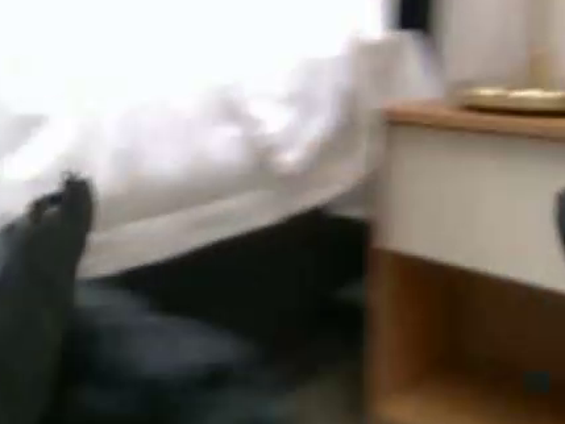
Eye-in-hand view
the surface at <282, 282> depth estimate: 40.2 in
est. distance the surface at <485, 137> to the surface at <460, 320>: 18.1 in
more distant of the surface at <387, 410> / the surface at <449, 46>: the surface at <449, 46>
